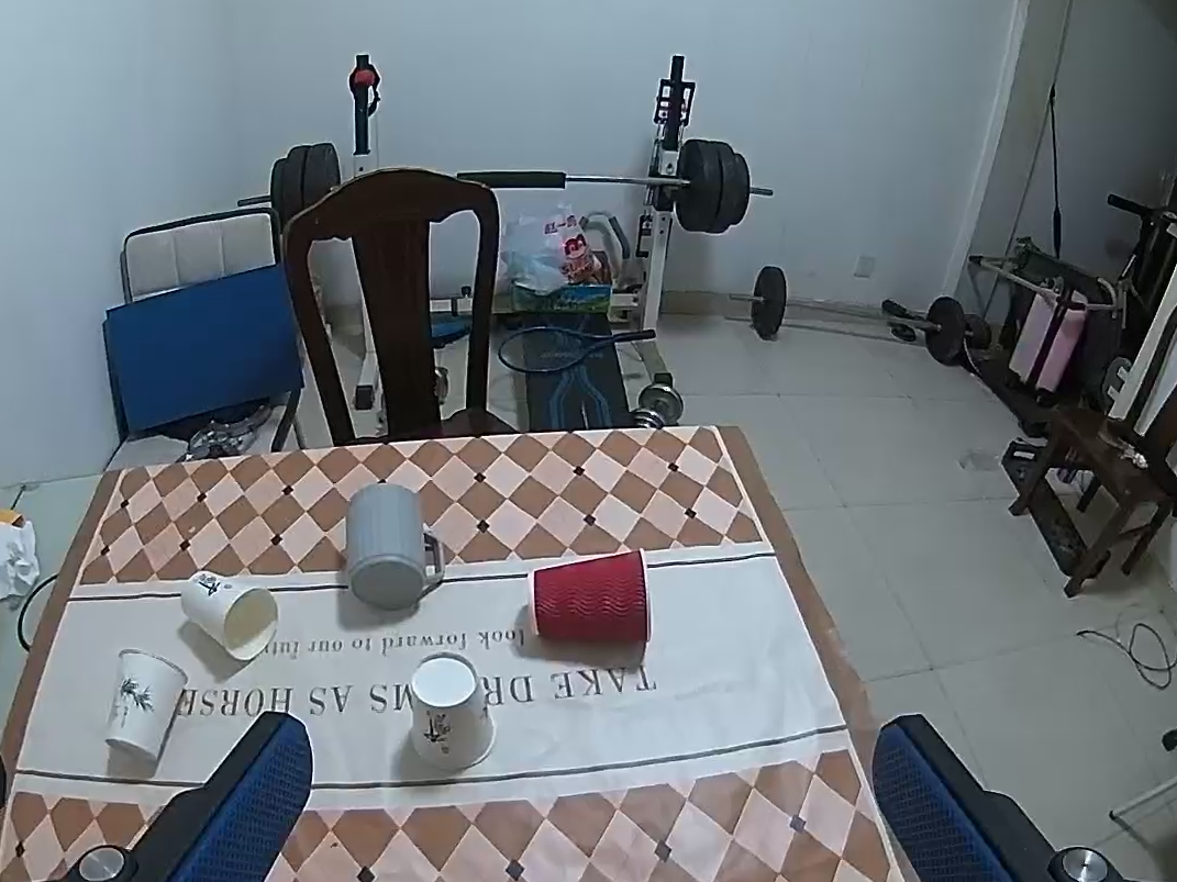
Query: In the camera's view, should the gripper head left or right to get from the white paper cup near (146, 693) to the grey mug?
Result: Right.
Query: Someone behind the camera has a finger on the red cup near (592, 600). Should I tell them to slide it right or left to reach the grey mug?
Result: Left.
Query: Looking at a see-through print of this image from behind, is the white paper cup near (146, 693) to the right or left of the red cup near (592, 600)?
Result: Right.
